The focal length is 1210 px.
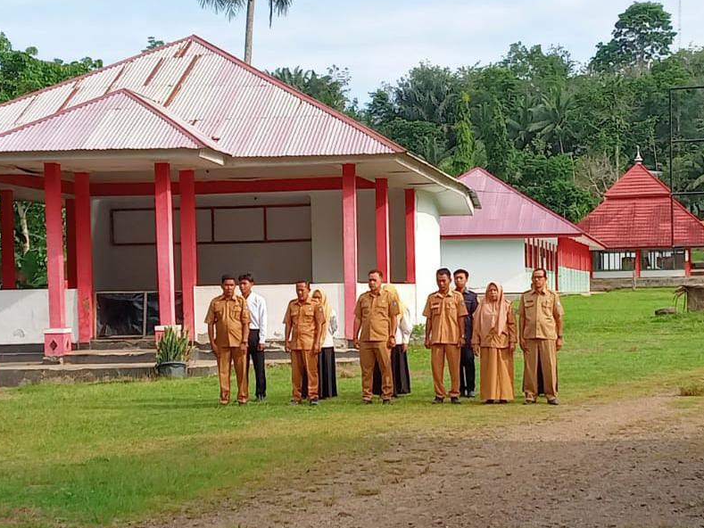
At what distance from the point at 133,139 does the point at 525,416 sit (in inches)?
334

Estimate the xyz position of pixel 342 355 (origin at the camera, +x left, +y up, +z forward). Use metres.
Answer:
(0.16, -1.51, 19.93)

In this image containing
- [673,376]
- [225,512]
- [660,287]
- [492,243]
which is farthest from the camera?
[660,287]

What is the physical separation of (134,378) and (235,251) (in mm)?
7852

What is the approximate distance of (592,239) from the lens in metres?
49.2

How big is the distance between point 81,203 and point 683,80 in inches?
2482

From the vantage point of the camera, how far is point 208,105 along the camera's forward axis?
75.2 ft

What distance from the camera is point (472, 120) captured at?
72862mm

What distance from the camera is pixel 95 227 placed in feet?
84.5

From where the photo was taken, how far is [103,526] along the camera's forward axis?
802 cm

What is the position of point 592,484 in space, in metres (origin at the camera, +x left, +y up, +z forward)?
(-1.76, -1.61, 8.71)

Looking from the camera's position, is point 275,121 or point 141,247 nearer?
point 275,121

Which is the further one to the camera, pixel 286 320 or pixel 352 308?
pixel 352 308

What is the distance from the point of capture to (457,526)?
7.45m

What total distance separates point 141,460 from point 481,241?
34.7m

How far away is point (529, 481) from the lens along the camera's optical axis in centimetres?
894

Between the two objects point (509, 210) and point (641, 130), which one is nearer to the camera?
point (509, 210)

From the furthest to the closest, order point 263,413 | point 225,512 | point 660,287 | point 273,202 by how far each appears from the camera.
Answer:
point 660,287 → point 273,202 → point 263,413 → point 225,512

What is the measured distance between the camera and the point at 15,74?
33.8 metres

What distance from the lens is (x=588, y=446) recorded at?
10.6 m

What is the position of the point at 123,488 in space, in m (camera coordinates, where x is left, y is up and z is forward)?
(1.73, -1.71, 9.22)

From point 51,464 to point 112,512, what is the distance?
2391 millimetres

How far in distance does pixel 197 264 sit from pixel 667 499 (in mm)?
18053
